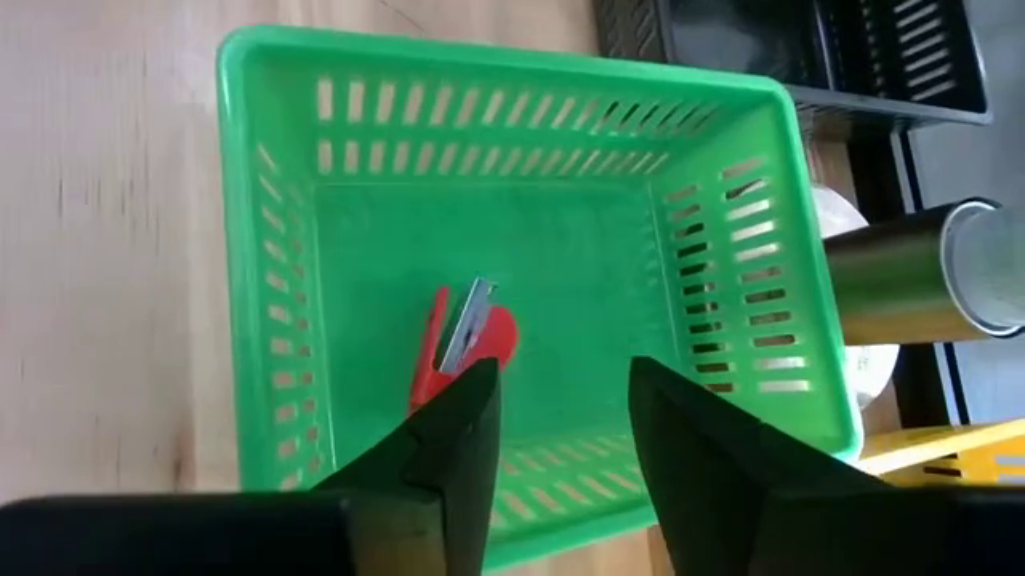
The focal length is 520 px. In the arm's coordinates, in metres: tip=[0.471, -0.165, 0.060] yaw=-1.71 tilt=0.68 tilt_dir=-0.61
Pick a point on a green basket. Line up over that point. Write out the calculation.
Green basket: pixel (257, 288)
Where the gripper would land: (493, 389)
Gap right in the image ≈ -0.062 m
Gap up in the image ≈ 0.016 m
Image right, in the arm's axes = (cos(yaw), sin(yaw)) = (cos(-1.71), sin(-1.71)) = (-0.139, -0.990)
Image up, in the arm's axes = (-sin(yaw), cos(yaw)) = (0.990, -0.139)
Move = gap right × image right + gap up × image up = -0.062 × (-0.139, -0.990) + 0.016 × (0.990, -0.139) = (0.024, 0.059) m
New position = tip + move = (0.471, -0.165) + (0.024, 0.059) = (0.495, -0.106) m
Length of the move = √(0.024² + 0.059²) = 0.064 m
Already lined up (within 0.02 m)? 0.064 ≥ 0.02, so no
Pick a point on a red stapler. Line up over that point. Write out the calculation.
Red stapler: pixel (457, 346)
Where the gripper would land: (493, 389)
Gap right in the image ≈ -0.015 m
Gap up in the image ≈ 0.011 m
Image right, in the arm's axes = (cos(yaw), sin(yaw)) = (cos(-1.71), sin(-1.71)) = (-0.139, -0.990)
Image up, in the arm's axes = (-sin(yaw), cos(yaw)) = (0.990, -0.139)
Move = gap right × image right + gap up × image up = -0.015 × (-0.139, -0.990) + 0.011 × (0.990, -0.139) = (0.013, 0.013) m
New position = tip + move = (0.471, -0.165) + (0.013, 0.013) = (0.484, -0.152) m
Length of the move = √(0.013² + 0.013²) = 0.018 m
Already lined up (within 0.02 m)? 0.018 < 0.02, so yes
